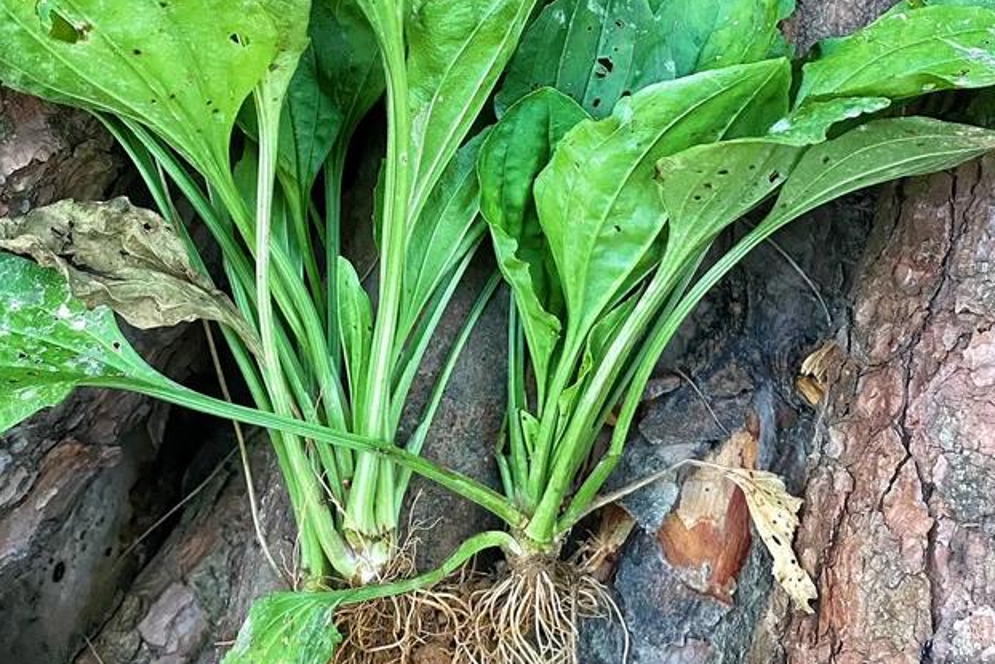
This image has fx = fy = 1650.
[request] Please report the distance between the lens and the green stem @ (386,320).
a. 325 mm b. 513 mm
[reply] b. 513 mm
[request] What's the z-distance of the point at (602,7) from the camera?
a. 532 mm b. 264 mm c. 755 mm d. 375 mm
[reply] a. 532 mm
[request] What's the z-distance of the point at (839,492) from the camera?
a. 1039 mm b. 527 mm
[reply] b. 527 mm
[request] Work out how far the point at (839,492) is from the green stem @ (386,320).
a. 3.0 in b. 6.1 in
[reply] b. 6.1 in
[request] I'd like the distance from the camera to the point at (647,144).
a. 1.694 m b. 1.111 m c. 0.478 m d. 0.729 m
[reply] c. 0.478 m
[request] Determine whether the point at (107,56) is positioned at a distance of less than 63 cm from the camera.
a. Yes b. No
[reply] a. Yes
